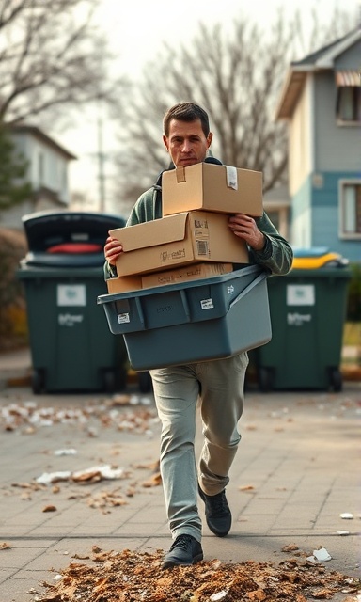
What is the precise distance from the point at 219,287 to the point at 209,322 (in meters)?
0.16

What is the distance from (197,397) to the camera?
4867mm

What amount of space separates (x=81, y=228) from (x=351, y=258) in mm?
16713

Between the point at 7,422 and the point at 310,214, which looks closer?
the point at 7,422

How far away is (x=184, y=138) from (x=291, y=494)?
2495 millimetres

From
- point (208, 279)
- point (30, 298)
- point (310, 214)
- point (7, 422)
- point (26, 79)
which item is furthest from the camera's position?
point (26, 79)

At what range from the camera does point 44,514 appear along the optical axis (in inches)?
237

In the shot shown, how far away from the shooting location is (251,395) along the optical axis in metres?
12.1

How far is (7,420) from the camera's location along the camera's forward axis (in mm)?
10117

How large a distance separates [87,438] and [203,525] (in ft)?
11.5

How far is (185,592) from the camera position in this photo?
13.6ft

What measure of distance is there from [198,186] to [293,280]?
24.9 feet

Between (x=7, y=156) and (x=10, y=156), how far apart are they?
0.73 m

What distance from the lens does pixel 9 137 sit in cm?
2073

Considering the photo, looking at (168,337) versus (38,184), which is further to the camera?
(38,184)

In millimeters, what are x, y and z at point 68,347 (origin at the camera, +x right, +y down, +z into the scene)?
(-1185, 491, 12023)

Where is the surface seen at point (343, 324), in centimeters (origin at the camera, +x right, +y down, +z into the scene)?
(171, 24, 1198)

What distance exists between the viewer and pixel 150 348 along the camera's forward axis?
4.76 metres

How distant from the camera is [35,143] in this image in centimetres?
5875

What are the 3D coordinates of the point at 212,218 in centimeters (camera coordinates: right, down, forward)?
(13, -33, 463)

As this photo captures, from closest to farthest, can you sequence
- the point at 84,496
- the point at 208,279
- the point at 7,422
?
the point at 208,279 < the point at 84,496 < the point at 7,422

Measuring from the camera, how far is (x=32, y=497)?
6.56 meters

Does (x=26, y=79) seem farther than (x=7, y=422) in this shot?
Yes
